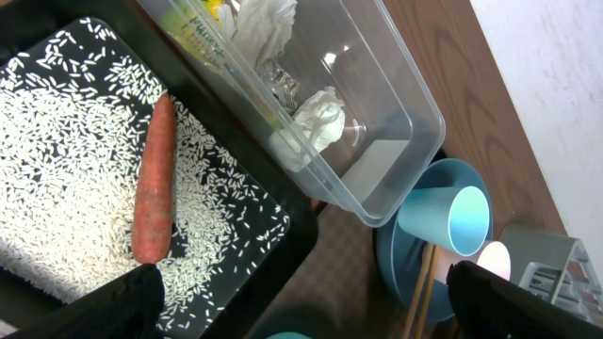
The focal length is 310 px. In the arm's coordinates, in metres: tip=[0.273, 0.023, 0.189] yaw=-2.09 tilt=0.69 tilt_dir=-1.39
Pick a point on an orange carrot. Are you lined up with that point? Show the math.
Orange carrot: pixel (154, 216)
Spot straight below the gripper: (180, 202)
Error right in the picture ≈ -0.023 m
Error up in the picture ≈ -0.006 m
Picture right, in the arm's axes = (cos(yaw), sin(yaw)) = (cos(-2.09), sin(-2.09)) = (-0.496, -0.868)
Picture up, in the arm's axes = (-sin(yaw), cos(yaw)) = (0.868, -0.496)
Move = error right × picture right + error up × picture up = -0.023 × (-0.496, -0.868) + (-0.006) × (0.868, -0.496) = (0.006, 0.023) m
Goal = tip + move = (0.273, 0.023) + (0.006, 0.023) = (0.279, 0.046) m
Length of the move = √(0.006² + 0.023²) = 0.024 m
Lined up (within 0.02 m)? 0.024 ≥ 0.02, so no
